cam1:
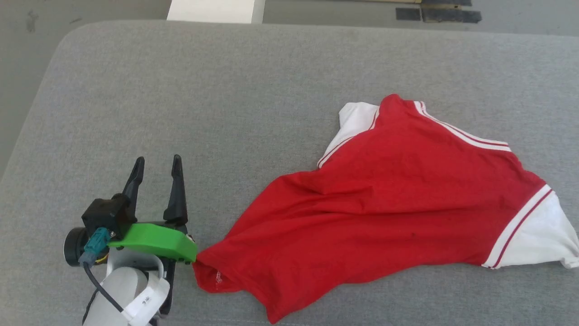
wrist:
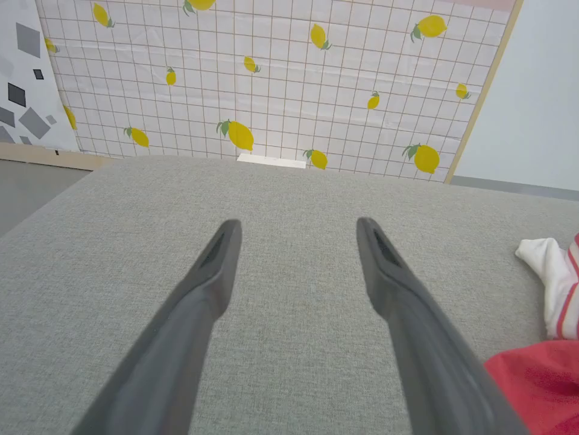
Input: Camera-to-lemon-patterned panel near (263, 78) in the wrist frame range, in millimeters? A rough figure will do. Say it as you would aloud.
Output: eight hundred three millimetres
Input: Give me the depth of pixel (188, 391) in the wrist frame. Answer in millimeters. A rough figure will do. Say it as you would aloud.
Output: sixty-three millimetres
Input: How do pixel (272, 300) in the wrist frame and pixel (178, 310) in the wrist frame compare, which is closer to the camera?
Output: pixel (178, 310) in the wrist frame
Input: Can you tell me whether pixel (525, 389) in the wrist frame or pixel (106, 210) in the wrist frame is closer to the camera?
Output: pixel (525, 389) in the wrist frame
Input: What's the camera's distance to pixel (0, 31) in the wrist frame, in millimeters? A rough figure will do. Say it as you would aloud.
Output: seven hundred sixty-four millimetres
